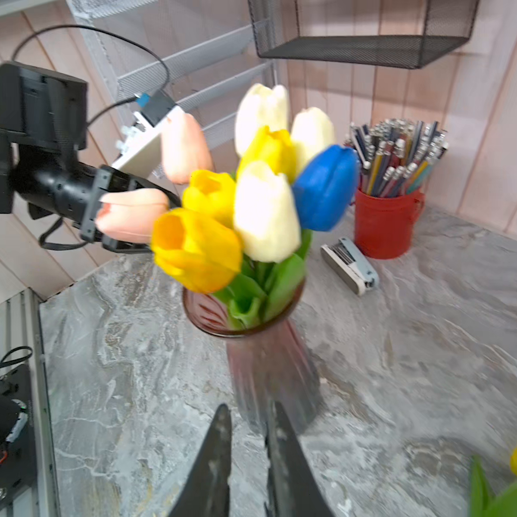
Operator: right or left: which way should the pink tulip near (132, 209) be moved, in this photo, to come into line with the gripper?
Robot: right
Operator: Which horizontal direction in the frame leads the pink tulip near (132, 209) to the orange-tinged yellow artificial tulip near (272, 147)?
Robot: right
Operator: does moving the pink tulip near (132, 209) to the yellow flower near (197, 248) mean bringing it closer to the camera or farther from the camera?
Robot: closer
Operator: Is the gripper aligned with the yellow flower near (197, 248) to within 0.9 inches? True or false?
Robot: False.
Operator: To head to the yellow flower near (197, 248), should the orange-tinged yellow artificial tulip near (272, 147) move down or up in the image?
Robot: down
